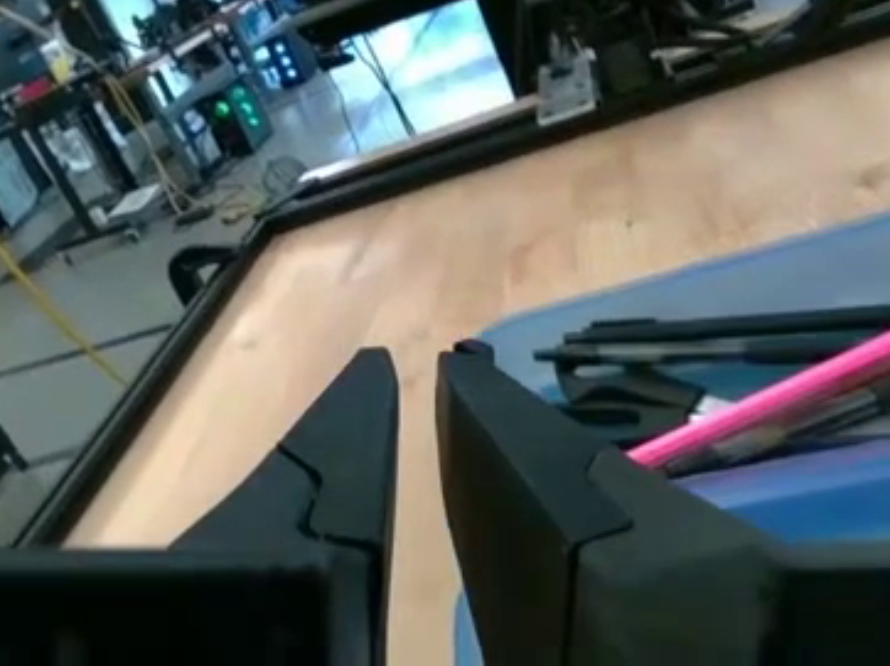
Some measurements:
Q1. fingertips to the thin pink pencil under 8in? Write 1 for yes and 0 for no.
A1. 0

